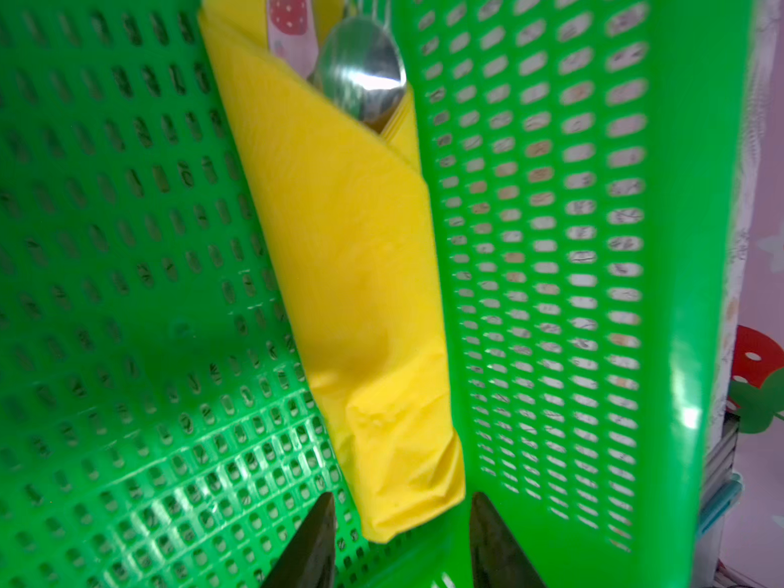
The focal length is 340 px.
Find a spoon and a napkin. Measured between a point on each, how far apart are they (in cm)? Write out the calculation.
Spoon: pixel (360, 70), depth ≈ 10.9 cm
Napkin: pixel (340, 194), depth ≈ 10.9 cm
Difference across the image ≈ 3.8 cm
Depth difference = 10.9 − 10.9 = 0.0 cm
Straight-line distance = √(difference across the image² + depth difference²) = √(3.8² + 0.0²) = 3.8 cm
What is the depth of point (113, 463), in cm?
10.9
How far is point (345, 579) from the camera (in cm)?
16.4
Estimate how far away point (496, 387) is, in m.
0.153
